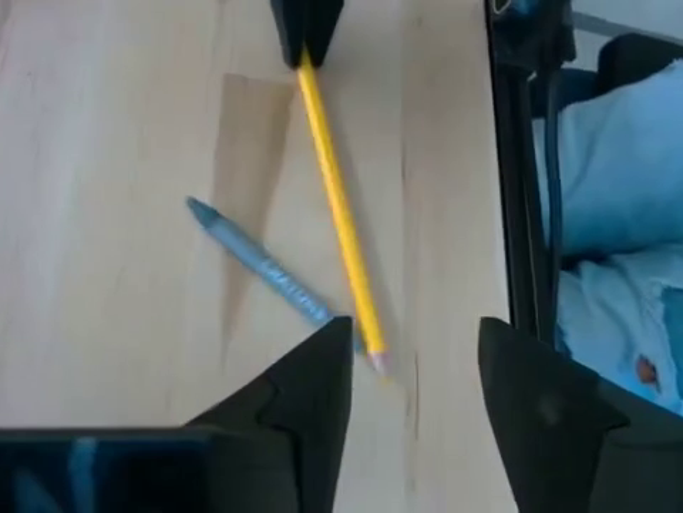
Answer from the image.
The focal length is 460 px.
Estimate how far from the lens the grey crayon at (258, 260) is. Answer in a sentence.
Seen from the camera, the grey crayon at (258, 260) lies at a depth of 7.5 in.

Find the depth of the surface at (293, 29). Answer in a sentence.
Relative to the camera, the surface at (293, 29) sits at a depth of 8.1 in.

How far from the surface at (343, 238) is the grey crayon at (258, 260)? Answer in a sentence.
The Euclidean distance from the grey crayon at (258, 260) to the surface at (343, 238) measures 1.4 in.

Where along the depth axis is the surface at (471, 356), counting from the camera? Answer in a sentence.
The camera is separated from the surface at (471, 356) by 7.8 in.

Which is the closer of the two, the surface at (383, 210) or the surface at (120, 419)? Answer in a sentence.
Out of the surface at (383, 210) and the surface at (120, 419), closest to the camera is the surface at (120, 419).

